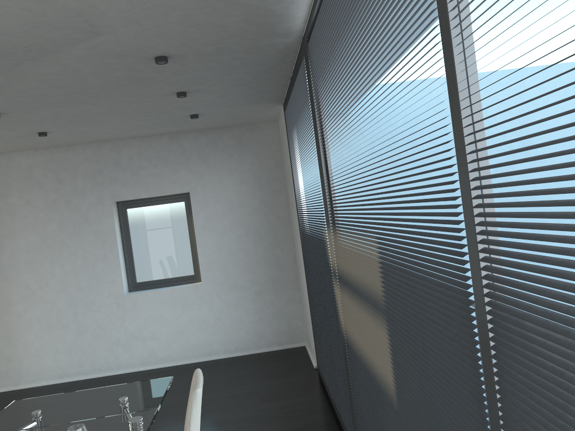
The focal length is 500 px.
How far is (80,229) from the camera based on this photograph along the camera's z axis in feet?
19.0

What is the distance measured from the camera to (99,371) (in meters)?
5.81

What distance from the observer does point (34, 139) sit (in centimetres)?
516

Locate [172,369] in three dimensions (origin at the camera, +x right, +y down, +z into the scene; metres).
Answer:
(-1.31, 1.76, 5.70)

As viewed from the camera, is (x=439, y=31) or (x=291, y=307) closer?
(x=439, y=31)

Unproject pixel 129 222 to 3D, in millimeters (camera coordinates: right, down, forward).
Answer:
(-1904, 88, 6042)

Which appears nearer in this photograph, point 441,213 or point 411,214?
point 441,213

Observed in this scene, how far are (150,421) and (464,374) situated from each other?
1.69 m

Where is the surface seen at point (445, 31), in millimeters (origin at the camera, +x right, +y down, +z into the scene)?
(339, -395, 1071)

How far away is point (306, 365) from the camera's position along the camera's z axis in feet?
17.1

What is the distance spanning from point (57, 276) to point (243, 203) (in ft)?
7.55

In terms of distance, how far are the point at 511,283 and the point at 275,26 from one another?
2.34 metres

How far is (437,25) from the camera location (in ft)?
3.67

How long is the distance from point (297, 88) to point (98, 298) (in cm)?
366

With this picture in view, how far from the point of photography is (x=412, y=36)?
134cm

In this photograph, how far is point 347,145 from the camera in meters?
2.35

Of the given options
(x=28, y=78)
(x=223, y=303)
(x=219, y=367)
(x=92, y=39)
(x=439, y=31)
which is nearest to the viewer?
(x=439, y=31)

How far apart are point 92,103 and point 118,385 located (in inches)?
89.0

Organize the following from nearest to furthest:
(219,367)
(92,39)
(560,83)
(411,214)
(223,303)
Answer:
(560,83)
(411,214)
(92,39)
(219,367)
(223,303)

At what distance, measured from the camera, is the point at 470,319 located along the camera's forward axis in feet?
3.73

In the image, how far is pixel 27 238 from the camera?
18.9 ft

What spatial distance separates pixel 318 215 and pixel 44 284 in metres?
3.84

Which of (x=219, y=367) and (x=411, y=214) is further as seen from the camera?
(x=219, y=367)
